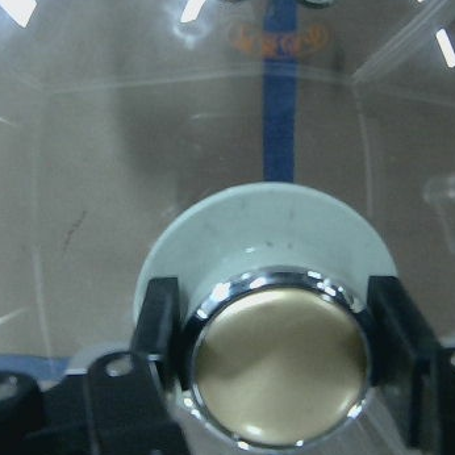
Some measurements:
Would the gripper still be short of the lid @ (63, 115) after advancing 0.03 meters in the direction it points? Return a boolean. true
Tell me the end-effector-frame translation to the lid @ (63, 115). The TCP reaches the lid @ (63, 115) after a tool-frame translation of 0.065 meters to the left, 0.046 meters up and 0.044 meters forward.
